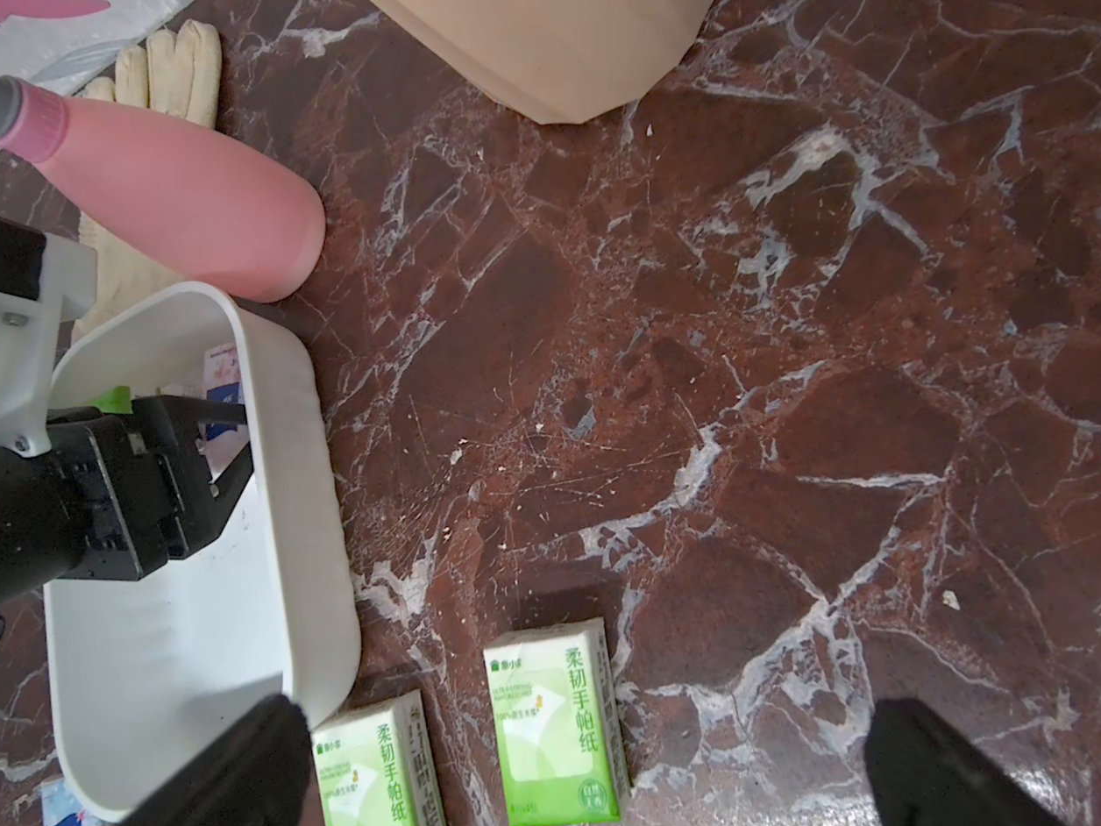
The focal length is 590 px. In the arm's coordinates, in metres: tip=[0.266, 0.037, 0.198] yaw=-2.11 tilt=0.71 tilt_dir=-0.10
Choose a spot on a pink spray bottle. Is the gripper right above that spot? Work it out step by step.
Pink spray bottle: pixel (173, 189)
Where the gripper would land: (734, 570)
Error right in the picture ~ -0.266 m
Error up in the picture ~ 0.175 m
Picture right, in the arm's axes = (cos(yaw), sin(yaw)) = (cos(-2.11), sin(-2.11)) = (-0.513, -0.858)
Picture up, in the arm's axes = (-sin(yaw), cos(yaw)) = (0.858, -0.513)
Move = error right * picture right + error up * picture up = -0.266 * (-0.513, -0.858) + 0.175 * (0.858, -0.513) = (0.287, 0.138) m
Target = tip + move = (0.266, 0.037) + (0.287, 0.138) = (0.553, 0.175) m
Length of the move = sqrt(0.287**2 + 0.138**2) = 0.318 m
Lined up (within 0.02 m)? 0.318 >= 0.02, so no
